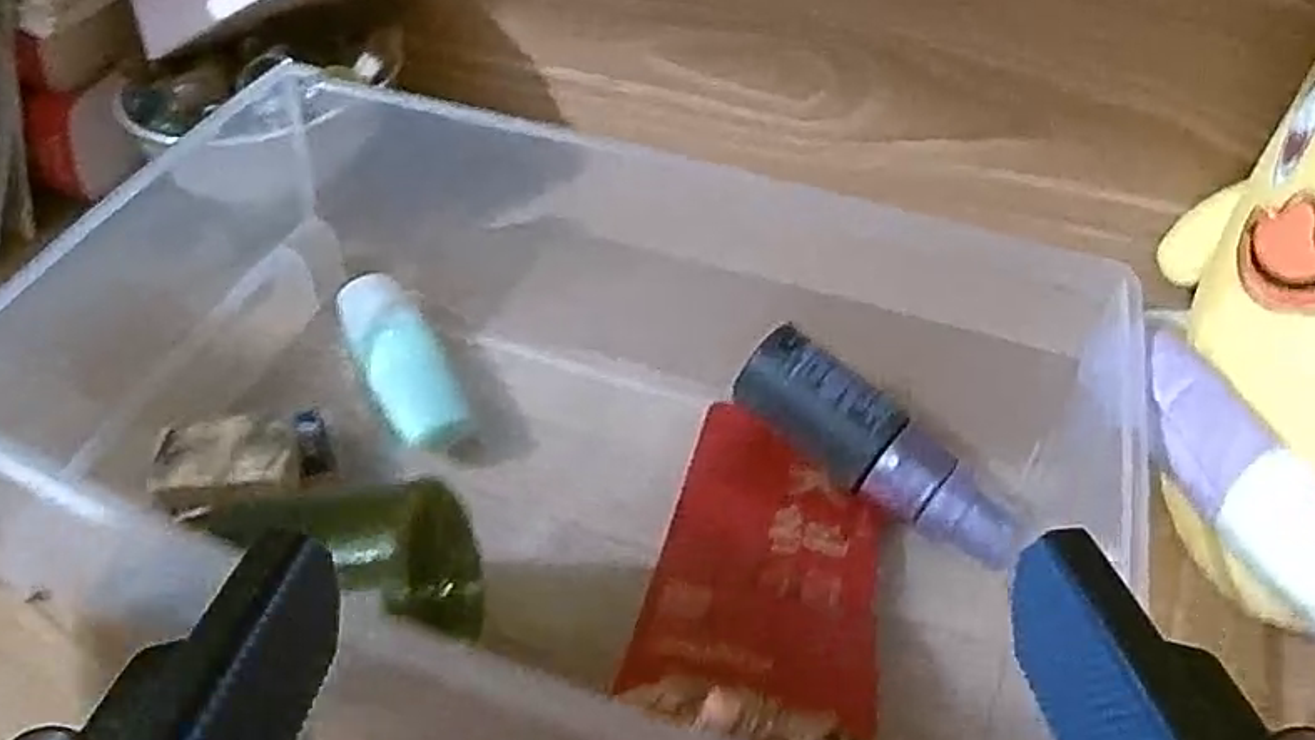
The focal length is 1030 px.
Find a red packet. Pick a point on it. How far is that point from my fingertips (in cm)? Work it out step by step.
Where the fingertips would meet: pixel (675, 563), depth: about 12.9 cm
Red packet: pixel (756, 615), depth: about 22.6 cm
Ahead = object depth - fingertip depth = 22.6 - 12.9 = 9.7 cm
Right of the fingertips: about 1.9 cm
Down from the fingertips: about 4.0 cm
Distance = sqrt(ahead^2 + right^2 + down^2) = sqrt(9.7^2 + 1.9^2 + 4.0^2) = 10.7 cm
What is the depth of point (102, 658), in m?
0.222
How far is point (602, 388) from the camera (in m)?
0.313
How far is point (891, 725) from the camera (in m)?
0.226
